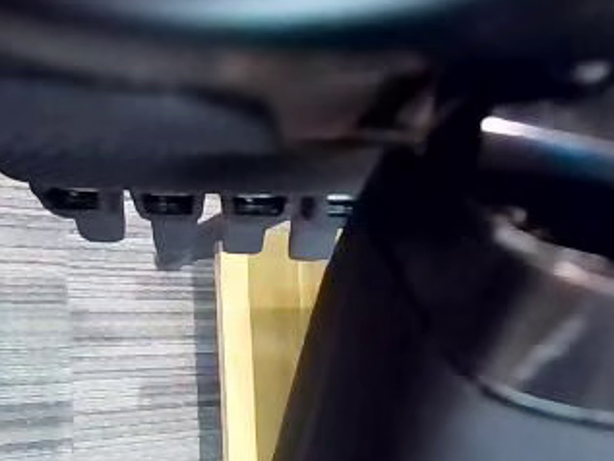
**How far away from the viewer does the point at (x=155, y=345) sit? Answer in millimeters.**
567

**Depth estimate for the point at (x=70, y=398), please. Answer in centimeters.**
51.2

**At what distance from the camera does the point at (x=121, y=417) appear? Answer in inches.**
21.0

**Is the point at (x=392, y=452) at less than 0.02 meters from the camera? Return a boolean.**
False

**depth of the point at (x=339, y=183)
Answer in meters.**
0.063

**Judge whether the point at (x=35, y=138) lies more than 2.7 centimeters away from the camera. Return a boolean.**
True

